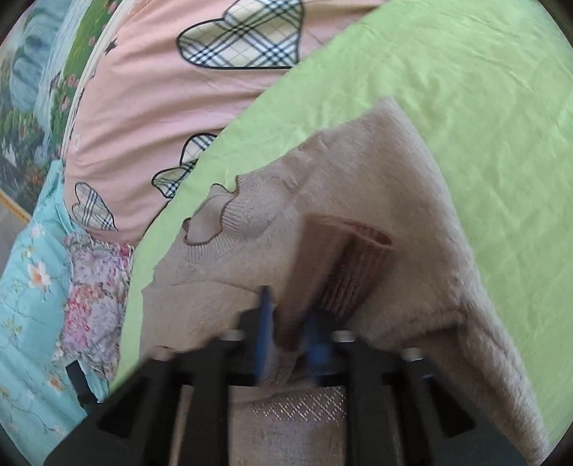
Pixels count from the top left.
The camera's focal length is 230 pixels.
[request] Straight-line distance, the surface at 258,272 to the brown cuff seen at 347,263 (millimeters)? Format: JSON
[reply] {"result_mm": 105}
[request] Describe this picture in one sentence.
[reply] A greyish-brown knitted garment lies on a light green cloth beside pink and floral patterned fabrics, with blurry dark gripper fingers at the bottom edge.
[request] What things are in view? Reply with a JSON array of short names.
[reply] ["greyish-brown knitted garment", "light green cloth", "pink fabric with leaf pattern", "floral fabrics", "small black object", "dark gripper fingers"]
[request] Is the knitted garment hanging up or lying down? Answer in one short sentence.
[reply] It is lying down.
[request] For this image, determine the depth of the surface at 227,147. Report lengths in millimeters. Format: JSON
[reply] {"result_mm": 344}
[request] What distance is the surface at 258,272 from the camera at (millimeters)? Format: JSON
[reply] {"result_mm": 188}
[request] Who's farther from the camera here, the surface at 271,222 or the brown cuff seen at 347,263? Format: JSON
[reply] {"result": "surface at 271,222"}
